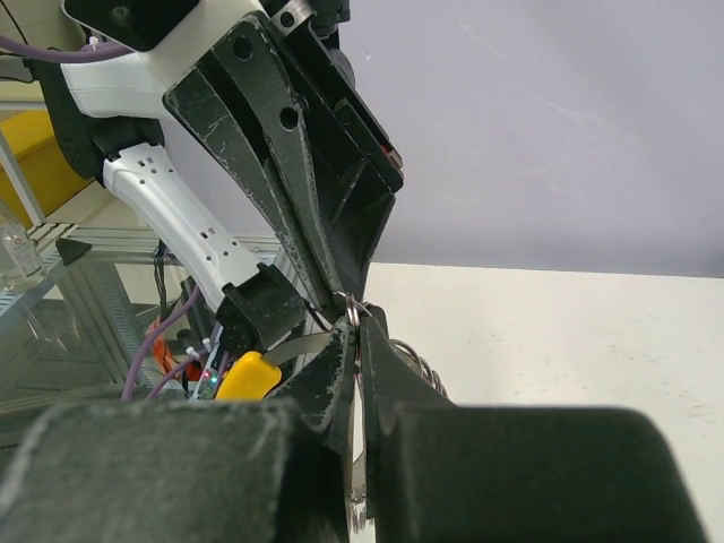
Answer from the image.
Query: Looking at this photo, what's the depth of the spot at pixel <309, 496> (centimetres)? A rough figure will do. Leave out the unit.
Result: 4
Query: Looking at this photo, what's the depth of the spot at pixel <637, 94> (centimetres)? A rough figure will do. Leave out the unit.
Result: 61
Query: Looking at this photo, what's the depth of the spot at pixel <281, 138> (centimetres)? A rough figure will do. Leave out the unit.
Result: 18
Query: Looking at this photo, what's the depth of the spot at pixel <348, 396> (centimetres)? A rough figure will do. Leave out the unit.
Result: 8
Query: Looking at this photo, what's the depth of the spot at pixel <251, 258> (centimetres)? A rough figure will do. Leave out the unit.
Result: 48
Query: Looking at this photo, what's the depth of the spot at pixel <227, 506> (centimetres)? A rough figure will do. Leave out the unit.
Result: 3
